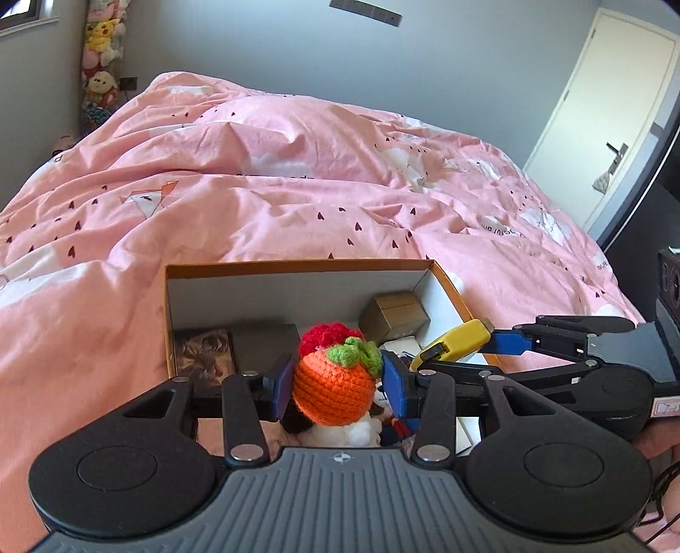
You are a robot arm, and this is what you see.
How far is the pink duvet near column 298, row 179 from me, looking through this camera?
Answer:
Approximately 57.0 centimeters
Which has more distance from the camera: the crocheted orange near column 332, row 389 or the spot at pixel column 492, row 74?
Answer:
The spot at pixel column 492, row 74
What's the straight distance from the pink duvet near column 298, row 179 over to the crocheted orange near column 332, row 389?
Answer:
Approximately 51.0 centimeters
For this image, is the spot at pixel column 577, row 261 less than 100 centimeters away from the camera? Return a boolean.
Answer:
True
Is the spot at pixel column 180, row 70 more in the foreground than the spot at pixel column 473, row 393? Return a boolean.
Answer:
False
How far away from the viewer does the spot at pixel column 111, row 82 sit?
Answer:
Approximately 115.9 centimeters
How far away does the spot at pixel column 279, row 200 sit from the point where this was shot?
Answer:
Approximately 51.8 centimeters
